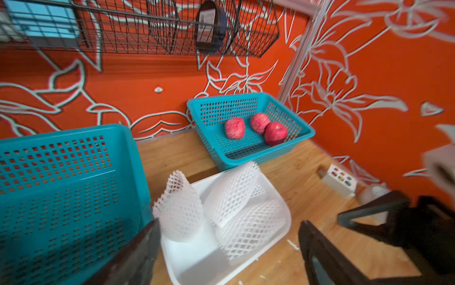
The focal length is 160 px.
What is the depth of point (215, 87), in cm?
55.0
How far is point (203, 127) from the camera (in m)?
0.408
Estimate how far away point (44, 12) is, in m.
0.161
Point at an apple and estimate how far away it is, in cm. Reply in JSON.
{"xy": [234, 126], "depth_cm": 51.8}
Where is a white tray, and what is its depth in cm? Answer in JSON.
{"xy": [198, 264], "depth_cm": 28.4}
